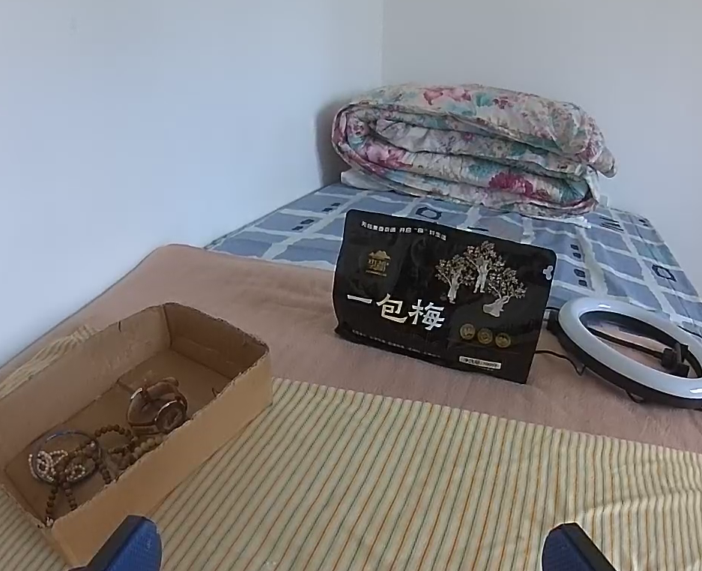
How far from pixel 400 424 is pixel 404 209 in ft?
2.522

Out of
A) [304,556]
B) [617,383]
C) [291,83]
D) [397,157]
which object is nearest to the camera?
[304,556]

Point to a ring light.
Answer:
(640, 353)

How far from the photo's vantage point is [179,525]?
29.9cm

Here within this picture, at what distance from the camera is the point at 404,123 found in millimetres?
1181

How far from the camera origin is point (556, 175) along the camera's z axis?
43.44 inches

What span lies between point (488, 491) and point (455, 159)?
100.0 centimetres

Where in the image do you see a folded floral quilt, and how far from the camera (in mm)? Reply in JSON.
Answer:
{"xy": [476, 146], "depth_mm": 1148}

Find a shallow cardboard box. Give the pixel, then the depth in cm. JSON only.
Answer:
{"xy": [165, 488], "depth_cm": 31.7}

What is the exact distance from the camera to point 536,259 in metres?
0.453

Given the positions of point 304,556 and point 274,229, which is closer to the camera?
point 304,556

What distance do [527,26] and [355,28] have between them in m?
0.581

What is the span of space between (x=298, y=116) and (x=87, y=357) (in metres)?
0.902

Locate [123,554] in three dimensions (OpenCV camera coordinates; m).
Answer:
(-0.047, 0.052, 0.073)

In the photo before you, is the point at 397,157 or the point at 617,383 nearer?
the point at 617,383

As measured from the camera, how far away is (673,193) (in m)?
1.344

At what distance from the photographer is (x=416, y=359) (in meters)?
0.513

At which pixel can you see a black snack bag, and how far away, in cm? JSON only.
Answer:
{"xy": [442, 319], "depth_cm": 49.4}

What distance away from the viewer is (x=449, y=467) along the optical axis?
14.27 inches

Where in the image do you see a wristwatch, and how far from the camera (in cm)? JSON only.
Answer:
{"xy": [157, 409], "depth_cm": 40.7}

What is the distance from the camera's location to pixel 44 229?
54.4 cm

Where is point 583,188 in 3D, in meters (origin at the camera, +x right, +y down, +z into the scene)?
(0.596, -0.278, 1.083)
